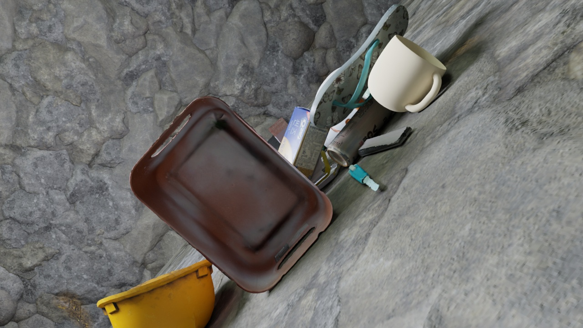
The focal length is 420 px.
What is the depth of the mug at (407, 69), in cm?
66.3
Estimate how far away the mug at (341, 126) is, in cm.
85.8
